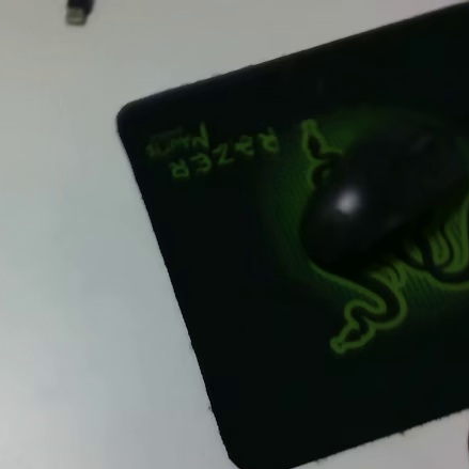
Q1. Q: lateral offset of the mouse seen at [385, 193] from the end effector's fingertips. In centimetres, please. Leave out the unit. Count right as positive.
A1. 10.9

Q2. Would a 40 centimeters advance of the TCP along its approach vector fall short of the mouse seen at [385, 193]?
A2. No

